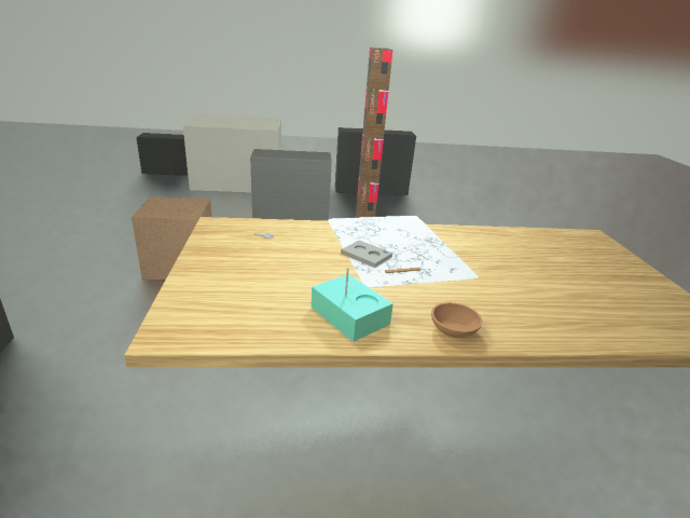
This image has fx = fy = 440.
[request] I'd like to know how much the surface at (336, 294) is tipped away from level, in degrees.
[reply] ~0 degrees.
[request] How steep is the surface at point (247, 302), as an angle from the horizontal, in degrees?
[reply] ~0 degrees.
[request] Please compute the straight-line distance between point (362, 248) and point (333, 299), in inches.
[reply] ~12.3 in.
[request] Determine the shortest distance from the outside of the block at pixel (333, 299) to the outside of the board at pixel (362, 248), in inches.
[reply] ~5.4 in.
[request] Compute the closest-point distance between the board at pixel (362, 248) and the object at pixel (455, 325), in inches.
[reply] ~8.7 in.
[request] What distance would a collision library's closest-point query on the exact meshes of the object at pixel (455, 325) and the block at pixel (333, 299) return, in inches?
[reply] ~2.9 in.
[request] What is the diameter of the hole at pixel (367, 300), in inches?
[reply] ~1.7 in.
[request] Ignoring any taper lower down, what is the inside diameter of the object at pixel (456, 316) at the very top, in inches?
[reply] ~3.4 in.
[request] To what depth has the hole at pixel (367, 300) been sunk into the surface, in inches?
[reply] ~0.2 in.
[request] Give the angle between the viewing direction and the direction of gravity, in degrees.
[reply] ~62 degrees.
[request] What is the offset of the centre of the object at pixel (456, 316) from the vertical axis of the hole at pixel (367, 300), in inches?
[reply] ~6.7 in.
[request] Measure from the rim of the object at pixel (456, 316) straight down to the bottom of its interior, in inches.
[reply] ~1.1 in.
